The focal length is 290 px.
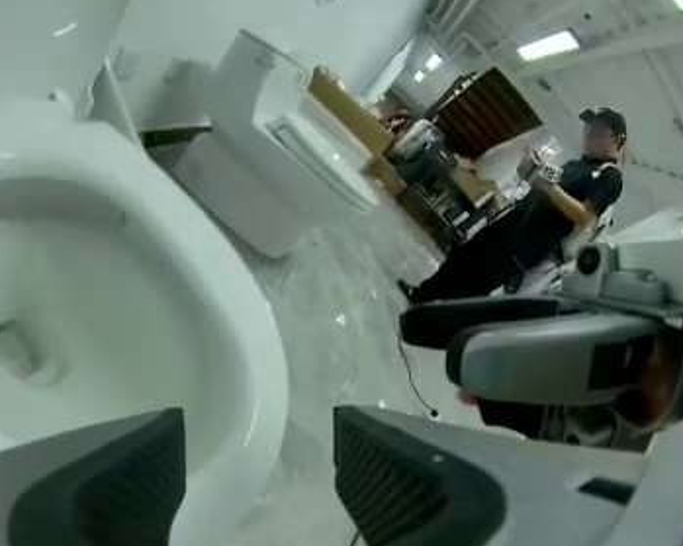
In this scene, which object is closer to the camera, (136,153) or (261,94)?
(136,153)

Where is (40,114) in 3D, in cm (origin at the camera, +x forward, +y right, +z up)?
(18.2, -30.1, 17.1)

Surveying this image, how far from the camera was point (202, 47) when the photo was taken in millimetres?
804

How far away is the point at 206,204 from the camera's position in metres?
1.019

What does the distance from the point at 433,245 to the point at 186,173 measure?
12.247 feet

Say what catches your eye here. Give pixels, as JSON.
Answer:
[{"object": "bowl", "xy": [12, 288]}]

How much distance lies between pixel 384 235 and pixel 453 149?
3803 mm

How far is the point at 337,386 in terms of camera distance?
1.001 metres

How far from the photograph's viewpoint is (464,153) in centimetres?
543.5

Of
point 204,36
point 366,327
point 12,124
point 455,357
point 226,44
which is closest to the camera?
point 455,357

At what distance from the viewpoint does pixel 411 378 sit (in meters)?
1.403

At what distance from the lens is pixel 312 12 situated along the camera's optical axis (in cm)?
125.2

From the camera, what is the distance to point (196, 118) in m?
1.110

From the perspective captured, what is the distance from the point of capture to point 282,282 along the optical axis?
1.152 m

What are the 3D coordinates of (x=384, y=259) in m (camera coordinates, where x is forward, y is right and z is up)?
(2.265, 0.325, 0.102)

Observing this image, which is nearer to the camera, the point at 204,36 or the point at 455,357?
the point at 455,357

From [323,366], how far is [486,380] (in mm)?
960

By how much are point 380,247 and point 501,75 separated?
13.684ft
